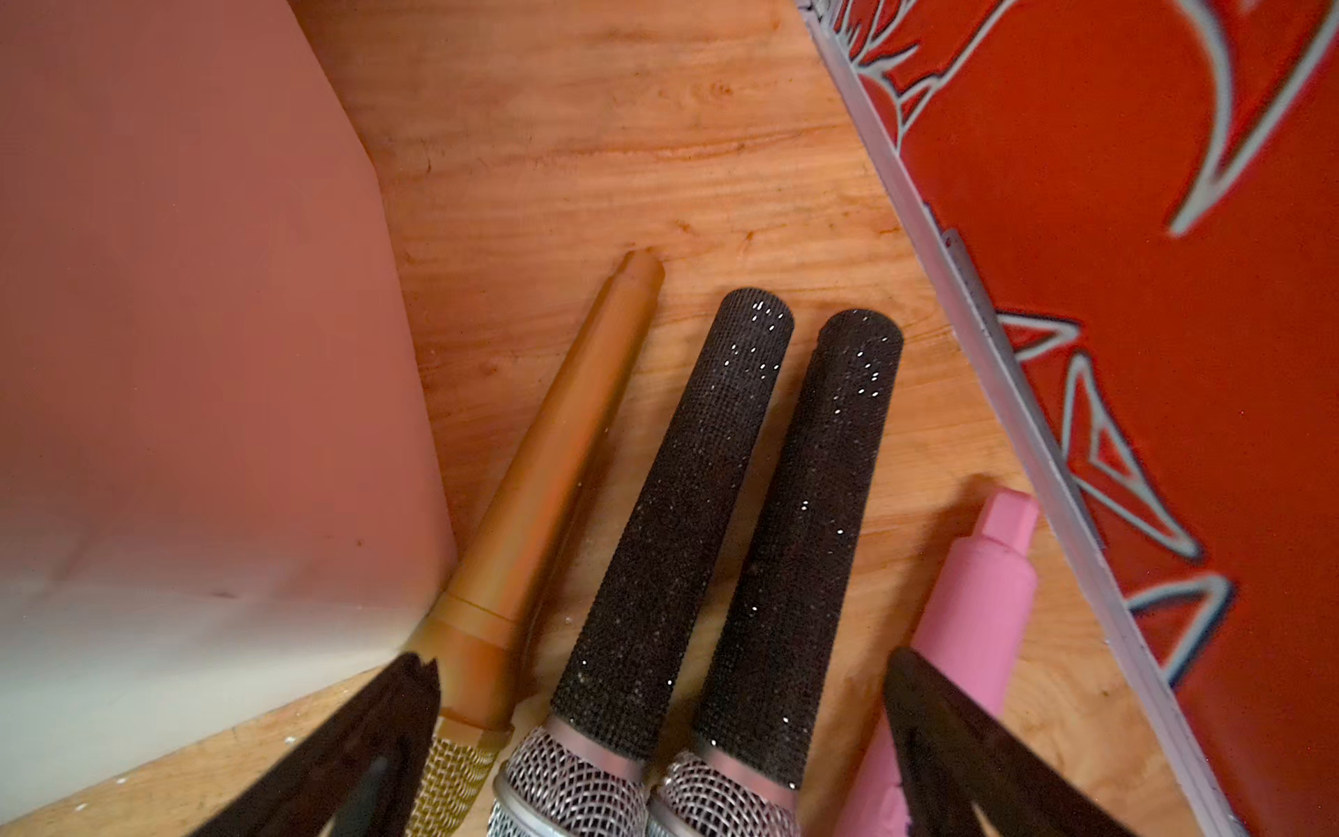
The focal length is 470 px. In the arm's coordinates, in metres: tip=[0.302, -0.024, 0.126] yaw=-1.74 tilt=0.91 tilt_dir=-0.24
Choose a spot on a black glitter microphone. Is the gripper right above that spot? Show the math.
Black glitter microphone: at (727, 792)
Going straight down, the gripper lands at: (641, 667)
Offset right in the picture ≈ 0.028 m
Offset up in the picture ≈ -0.033 m
Picture right, in the arm's axes = (cos(yaw), sin(yaw)) = (cos(-1.74), sin(-1.74)) = (-0.168, -0.986)
Picture up, in the arm's axes = (-sin(yaw), cos(yaw)) = (0.986, -0.168)
Move = offset right × picture right + offset up × picture up = 0.028 × (-0.168, -0.986) + (-0.033) × (0.986, -0.168) = (-0.037, -0.022) m
Goal = tip + move = (0.302, -0.024) + (-0.037, -0.022) = (0.265, -0.046) m
Length of the move = √((-0.037)² + (-0.022)²) = 0.043 m
Lined up (within 0.02 m)? 0.043 ≥ 0.02, so no
